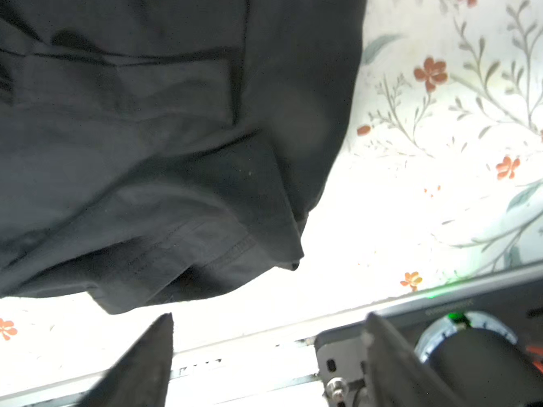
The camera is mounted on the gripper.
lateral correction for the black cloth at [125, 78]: Left.
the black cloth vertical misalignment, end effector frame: Up: 6.2cm.
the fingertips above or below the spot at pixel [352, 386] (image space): Above.
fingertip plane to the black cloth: 10.6cm.
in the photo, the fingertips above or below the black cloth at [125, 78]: Below.
